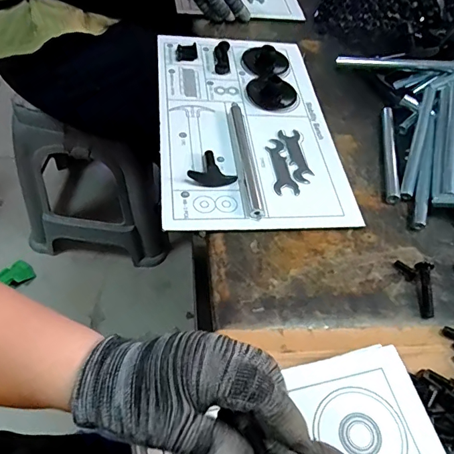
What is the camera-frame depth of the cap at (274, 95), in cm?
60.1
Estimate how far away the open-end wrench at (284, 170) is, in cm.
52.1
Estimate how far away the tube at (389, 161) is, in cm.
55.3
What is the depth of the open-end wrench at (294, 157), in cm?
53.6
